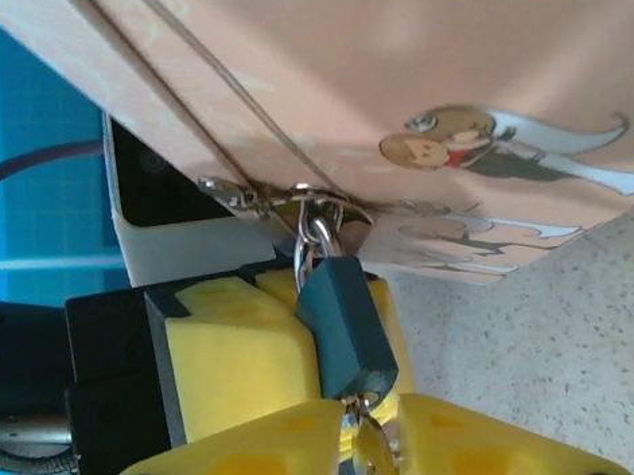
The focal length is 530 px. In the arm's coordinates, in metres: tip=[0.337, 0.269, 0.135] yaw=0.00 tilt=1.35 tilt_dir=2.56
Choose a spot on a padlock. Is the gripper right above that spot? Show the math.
Padlock: pixel (346, 326)
Going straight down, the gripper lands at: (366, 419)
Offset right in the image ≈ 0.002 m
Offset up in the image ≈ 0.016 m
Image right, in the arm's axes = (cos(yaw), sin(yaw)) = (cos(0.00), sin(0.00)) = (1.000, 0.000)
Image up, in the arm's axes = (-sin(yaw), cos(yaw)) = (0.000, 1.000)
Move = offset right × image right + offset up × image up = 0.002 × (1.000, 0.000) + 0.016 × (0.000, 1.000) = (0.002, 0.016) m
Goal = tip + move = (0.337, 0.269) + (0.002, 0.016) = (0.339, 0.285) m
Length of the move = √(0.002² + 0.016²) = 0.016 m
Lined up (within 0.02 m)? 0.016 < 0.02, so yes
